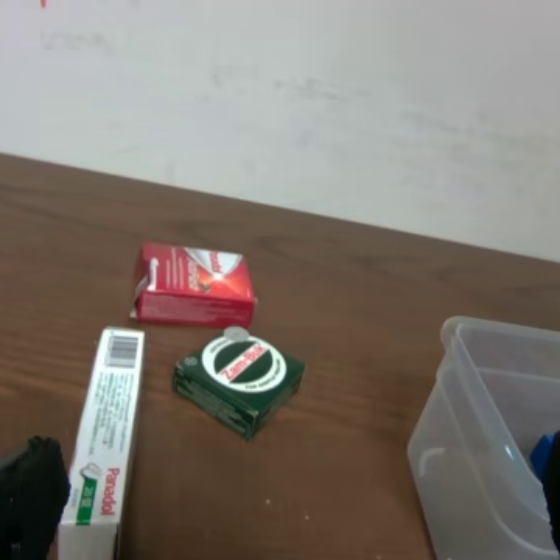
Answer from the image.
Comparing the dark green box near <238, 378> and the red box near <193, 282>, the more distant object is the red box.
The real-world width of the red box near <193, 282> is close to 9 centimetres.
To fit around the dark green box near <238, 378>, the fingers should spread 6 centimetres.
